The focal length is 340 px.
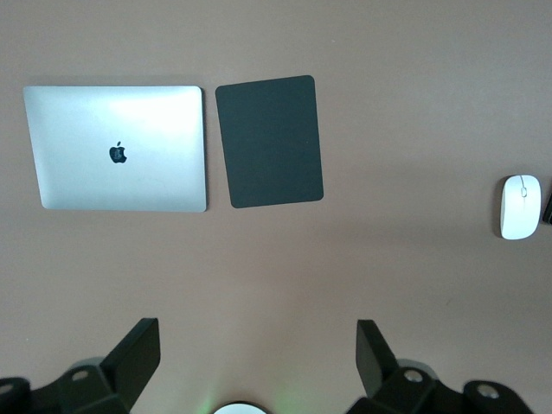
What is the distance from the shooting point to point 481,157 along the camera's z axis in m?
0.56

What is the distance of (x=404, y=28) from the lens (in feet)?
1.71

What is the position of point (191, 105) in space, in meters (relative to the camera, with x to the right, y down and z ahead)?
(-0.138, -0.166, 0.553)

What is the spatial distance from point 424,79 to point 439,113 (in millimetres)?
62

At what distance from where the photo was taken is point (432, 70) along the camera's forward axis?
0.53 metres

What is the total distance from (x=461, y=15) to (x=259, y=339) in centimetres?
65.7

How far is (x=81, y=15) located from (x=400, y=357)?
2.726 ft

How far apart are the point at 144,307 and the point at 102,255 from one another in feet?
0.42

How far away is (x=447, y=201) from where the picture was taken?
578mm

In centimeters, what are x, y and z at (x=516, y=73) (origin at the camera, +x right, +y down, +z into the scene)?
(38.0, -21.1, 52.5)

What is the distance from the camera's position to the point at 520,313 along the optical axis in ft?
2.02

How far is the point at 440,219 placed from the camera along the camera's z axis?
58.5 centimetres

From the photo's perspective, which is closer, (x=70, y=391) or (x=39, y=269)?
(x=70, y=391)

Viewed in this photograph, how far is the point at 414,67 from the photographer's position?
53.2cm

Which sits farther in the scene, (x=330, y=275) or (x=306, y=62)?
(x=330, y=275)

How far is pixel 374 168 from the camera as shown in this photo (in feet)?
1.87

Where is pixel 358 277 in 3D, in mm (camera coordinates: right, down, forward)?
(153, 130, 618)

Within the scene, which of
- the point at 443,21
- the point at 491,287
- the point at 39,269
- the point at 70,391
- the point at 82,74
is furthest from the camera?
the point at 39,269

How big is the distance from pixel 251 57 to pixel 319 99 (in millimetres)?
130

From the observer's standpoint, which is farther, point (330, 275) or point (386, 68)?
point (330, 275)

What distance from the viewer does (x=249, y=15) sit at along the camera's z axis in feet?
1.73

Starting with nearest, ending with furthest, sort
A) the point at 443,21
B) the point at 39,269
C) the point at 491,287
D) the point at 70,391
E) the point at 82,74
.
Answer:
the point at 70,391 < the point at 443,21 < the point at 82,74 < the point at 491,287 < the point at 39,269

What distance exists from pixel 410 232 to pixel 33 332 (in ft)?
2.53
